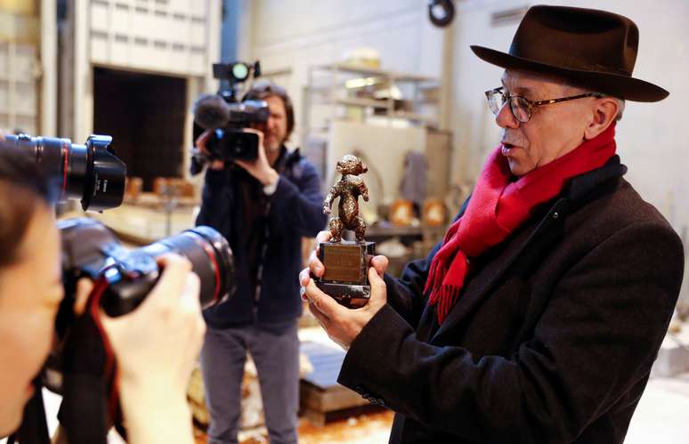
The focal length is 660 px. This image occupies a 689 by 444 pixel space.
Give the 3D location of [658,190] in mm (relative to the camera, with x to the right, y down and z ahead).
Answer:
(2714, -270, 5672)

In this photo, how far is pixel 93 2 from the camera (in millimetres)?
6828

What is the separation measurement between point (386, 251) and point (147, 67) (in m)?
3.42

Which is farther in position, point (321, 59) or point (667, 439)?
point (321, 59)

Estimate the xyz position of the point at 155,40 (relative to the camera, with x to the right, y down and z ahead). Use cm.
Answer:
(-213, -205, 739)

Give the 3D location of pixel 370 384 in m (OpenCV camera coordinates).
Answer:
(0.05, 0.29, 1.18)

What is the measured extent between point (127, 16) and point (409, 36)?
336 cm

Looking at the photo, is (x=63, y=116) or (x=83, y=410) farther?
(x=63, y=116)

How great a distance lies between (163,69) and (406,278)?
6672 mm

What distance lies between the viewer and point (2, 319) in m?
0.63

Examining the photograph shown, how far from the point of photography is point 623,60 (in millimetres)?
1237

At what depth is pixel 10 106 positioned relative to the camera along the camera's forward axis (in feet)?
23.9

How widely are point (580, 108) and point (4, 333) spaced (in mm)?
1052

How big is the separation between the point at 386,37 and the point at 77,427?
829cm

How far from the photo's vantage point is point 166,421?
2.29 ft

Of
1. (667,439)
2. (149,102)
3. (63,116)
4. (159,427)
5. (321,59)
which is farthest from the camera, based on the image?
(149,102)

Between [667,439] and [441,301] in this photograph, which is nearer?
[441,301]

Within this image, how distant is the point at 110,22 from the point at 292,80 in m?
3.44

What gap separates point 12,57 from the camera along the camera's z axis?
7.30m

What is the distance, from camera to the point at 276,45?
1059cm

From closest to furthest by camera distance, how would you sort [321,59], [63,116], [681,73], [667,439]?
[667,439], [681,73], [63,116], [321,59]

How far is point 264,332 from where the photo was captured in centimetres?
239

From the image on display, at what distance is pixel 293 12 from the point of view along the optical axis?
10156mm
